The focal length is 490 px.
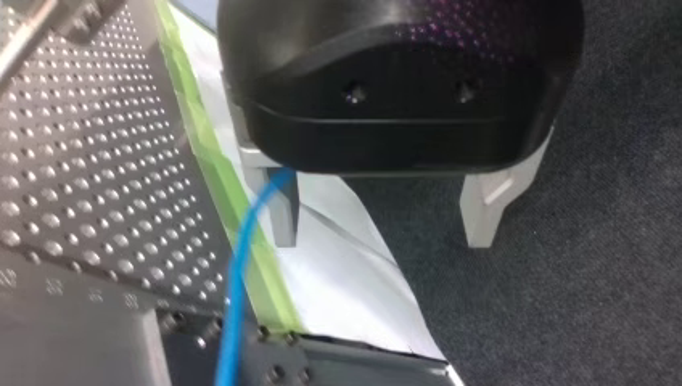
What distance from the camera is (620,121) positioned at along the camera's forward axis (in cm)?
59.2

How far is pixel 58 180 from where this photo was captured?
279 mm

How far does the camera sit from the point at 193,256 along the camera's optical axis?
0.326m

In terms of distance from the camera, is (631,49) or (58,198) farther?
(631,49)

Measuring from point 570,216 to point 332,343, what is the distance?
1.139ft

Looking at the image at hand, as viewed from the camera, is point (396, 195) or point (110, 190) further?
point (396, 195)

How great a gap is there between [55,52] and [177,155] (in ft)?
0.386

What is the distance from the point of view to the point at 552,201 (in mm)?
603

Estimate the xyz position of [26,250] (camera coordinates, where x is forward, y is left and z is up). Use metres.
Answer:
(0.229, 0.150, -0.020)

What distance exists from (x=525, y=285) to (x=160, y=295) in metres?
0.439

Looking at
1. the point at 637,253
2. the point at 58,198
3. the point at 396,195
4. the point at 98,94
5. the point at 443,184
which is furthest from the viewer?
the point at 396,195

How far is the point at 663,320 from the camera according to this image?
0.497m

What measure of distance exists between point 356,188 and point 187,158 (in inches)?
18.03

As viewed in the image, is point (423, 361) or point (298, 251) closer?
point (298, 251)

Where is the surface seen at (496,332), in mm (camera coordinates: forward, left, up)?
(578, -177, -146)

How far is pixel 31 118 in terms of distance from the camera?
300 mm

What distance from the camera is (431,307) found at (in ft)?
2.110

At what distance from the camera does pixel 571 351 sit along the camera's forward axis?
1.745 feet

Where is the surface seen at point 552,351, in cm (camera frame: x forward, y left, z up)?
(54.1, -22.7, -15.8)

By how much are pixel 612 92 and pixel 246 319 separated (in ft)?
1.784

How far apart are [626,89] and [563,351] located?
1.083 feet

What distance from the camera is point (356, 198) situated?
0.821 metres

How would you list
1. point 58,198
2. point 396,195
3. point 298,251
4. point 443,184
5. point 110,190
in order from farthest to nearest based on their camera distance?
point 396,195, point 443,184, point 298,251, point 110,190, point 58,198
